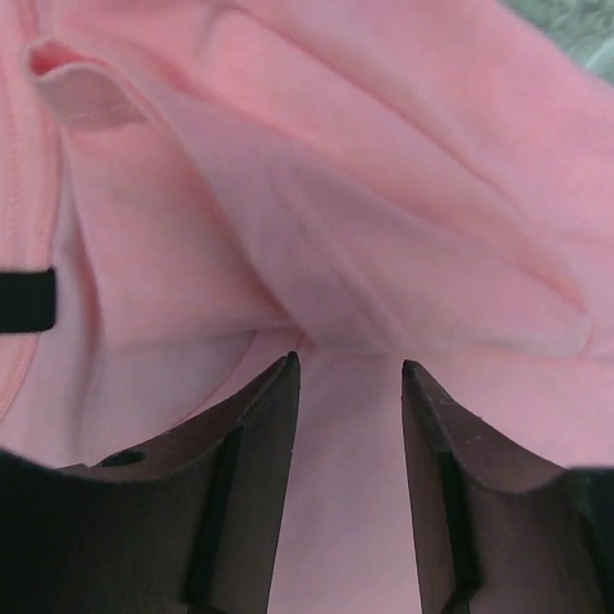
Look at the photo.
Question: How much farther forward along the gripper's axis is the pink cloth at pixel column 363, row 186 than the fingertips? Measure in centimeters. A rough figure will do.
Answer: 4 cm.

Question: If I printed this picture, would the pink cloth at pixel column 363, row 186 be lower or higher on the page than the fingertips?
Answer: Higher.

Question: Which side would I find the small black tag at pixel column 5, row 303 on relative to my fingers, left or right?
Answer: Left.

